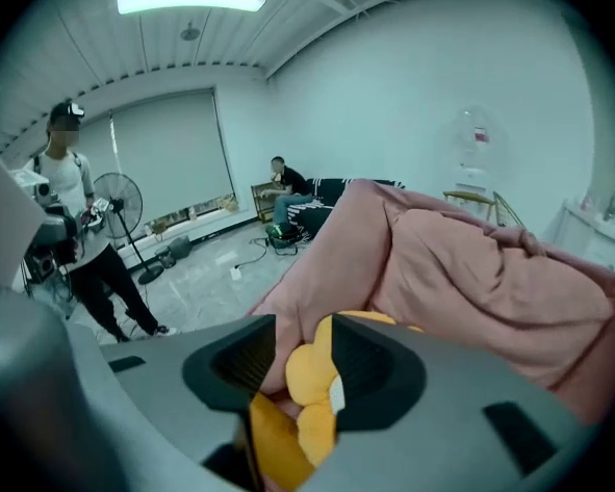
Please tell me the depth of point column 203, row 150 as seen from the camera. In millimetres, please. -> 1985 millimetres
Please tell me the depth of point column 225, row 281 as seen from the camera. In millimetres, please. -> 1411 millimetres
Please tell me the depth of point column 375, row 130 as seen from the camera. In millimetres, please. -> 1373 millimetres
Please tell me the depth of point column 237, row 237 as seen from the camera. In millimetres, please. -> 2303 millimetres
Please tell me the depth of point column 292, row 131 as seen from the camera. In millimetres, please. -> 2189 millimetres
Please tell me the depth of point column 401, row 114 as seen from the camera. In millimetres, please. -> 1100 millimetres
